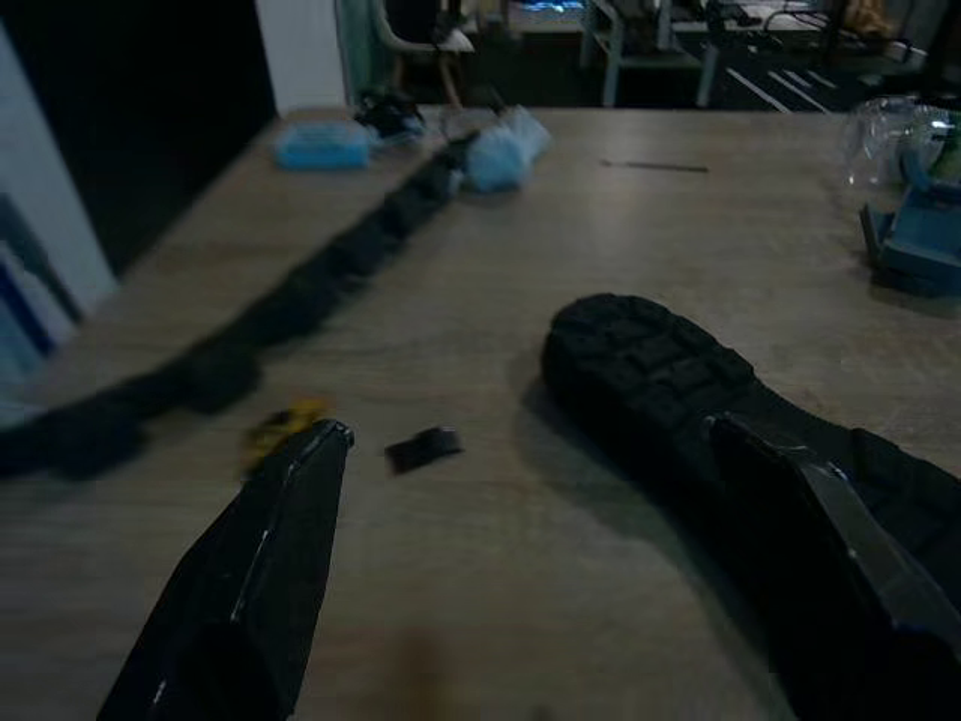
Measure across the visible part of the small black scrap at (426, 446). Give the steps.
True span ≈ 3.5 cm
Endpoints: (388, 462), (456, 435)
Apparent span = √((456 - 388)² + (462 - 435)²) = 73 px
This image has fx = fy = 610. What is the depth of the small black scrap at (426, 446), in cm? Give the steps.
Depth = focal length × true span / apparent span = 610 × 3.5 / 73 = 29.2 cm
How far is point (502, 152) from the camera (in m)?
0.511
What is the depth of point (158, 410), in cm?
30.7
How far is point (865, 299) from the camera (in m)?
0.396
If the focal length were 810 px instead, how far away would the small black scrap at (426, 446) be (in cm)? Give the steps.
Depth = focal length × true span / apparent span = 810 × 3.5 / 73 = 38.8 cm
